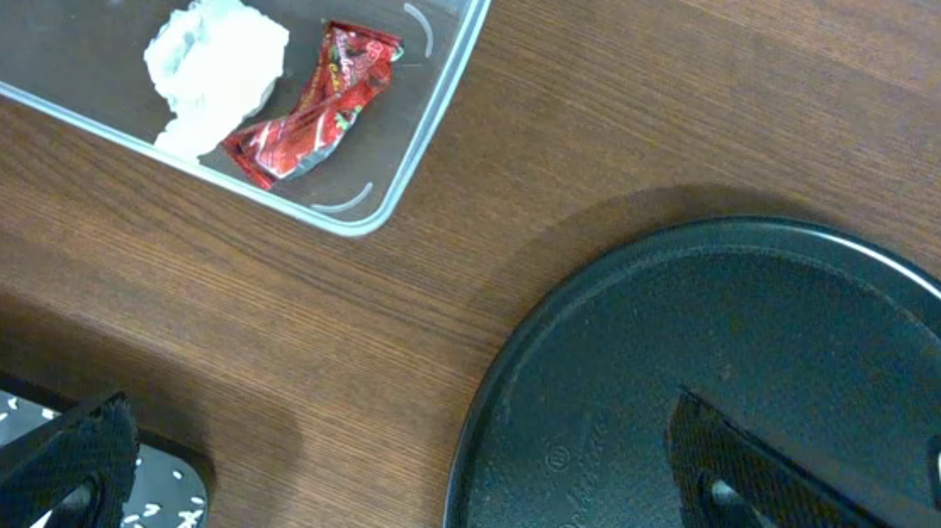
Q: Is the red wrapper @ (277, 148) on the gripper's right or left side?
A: left
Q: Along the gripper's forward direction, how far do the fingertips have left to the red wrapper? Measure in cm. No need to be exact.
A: 21 centimetres
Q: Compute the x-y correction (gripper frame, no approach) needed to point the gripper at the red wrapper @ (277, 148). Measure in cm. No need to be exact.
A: left 7 centimetres; down 2 centimetres
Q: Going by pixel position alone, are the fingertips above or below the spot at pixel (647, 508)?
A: above
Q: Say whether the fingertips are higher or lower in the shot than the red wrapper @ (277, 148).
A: lower
